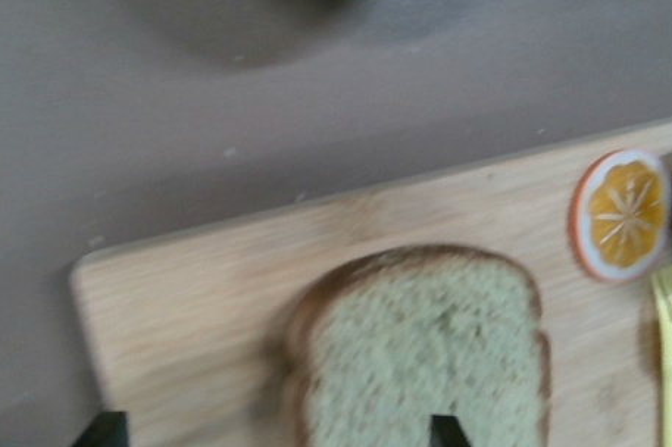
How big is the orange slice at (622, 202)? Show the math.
Real size ≈ 5.8 cm
Endpoints: (622, 150), (622, 280)
Size in the image = 280 - 150 = 130 px
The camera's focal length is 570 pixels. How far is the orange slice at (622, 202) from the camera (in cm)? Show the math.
Distance from the camera = focal length · real size / size in the image = 570 · 5.8 / 130 = 25.4 cm
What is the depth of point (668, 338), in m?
0.262
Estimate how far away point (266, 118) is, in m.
0.208
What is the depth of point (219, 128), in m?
0.203
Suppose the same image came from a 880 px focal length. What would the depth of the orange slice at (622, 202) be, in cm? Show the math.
Distance from the camera = focal length · real size / size in the image = 880 · 5.8 / 130 = 39.3 cm
